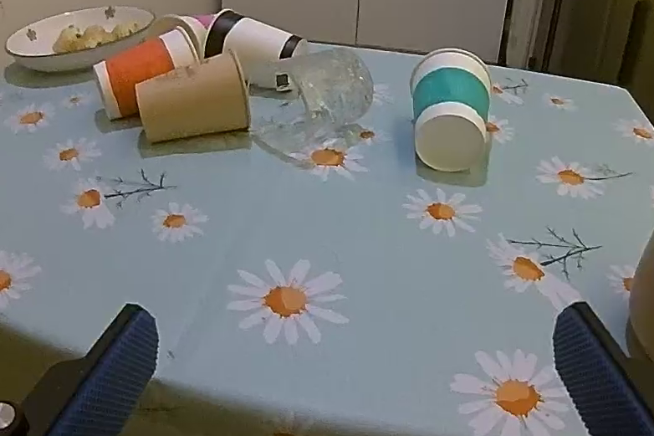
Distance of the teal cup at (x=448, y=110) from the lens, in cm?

37.5 centimeters

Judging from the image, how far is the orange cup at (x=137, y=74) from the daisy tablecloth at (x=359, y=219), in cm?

24.1 centimeters

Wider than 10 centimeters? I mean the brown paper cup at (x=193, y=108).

nope

